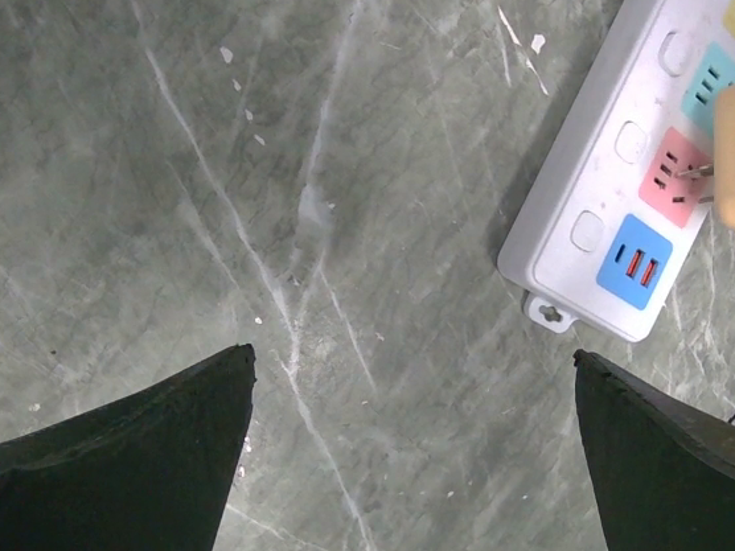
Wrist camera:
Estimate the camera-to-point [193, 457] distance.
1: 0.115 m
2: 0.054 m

1

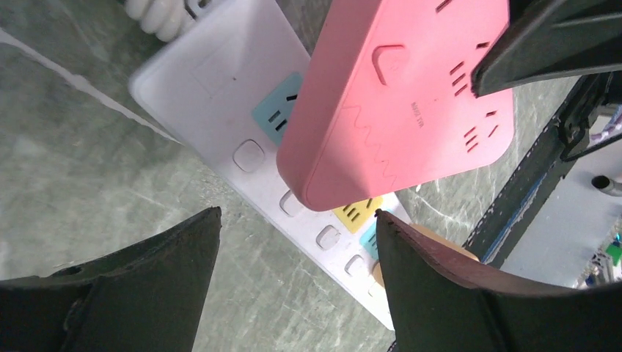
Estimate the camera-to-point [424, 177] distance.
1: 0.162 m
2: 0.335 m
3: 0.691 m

1

